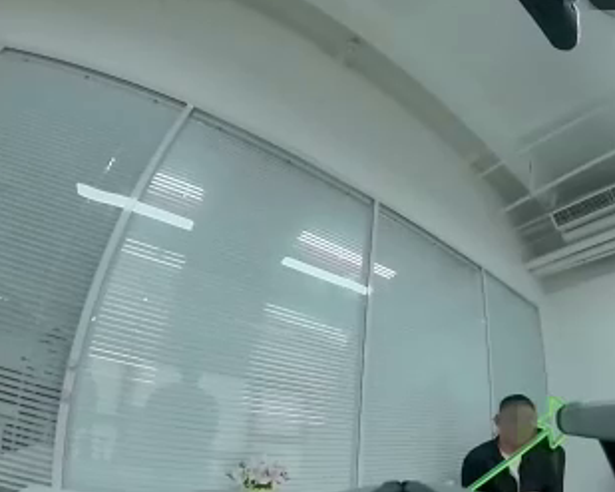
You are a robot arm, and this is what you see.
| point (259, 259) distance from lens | 1.30 metres |
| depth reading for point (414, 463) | 1.13 metres |
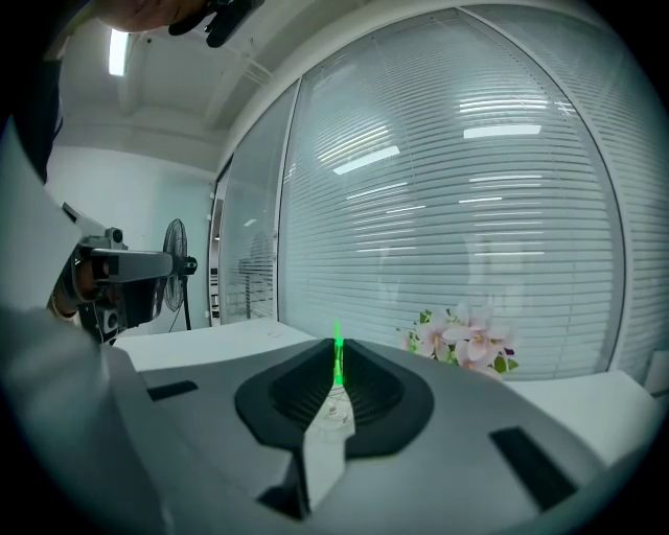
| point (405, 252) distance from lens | 0.37 metres |
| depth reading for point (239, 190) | 1.01 metres |
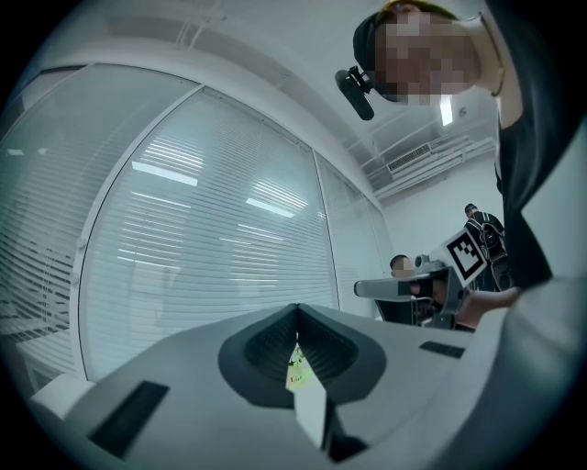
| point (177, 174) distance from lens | 0.41 metres |
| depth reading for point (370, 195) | 2.33 metres |
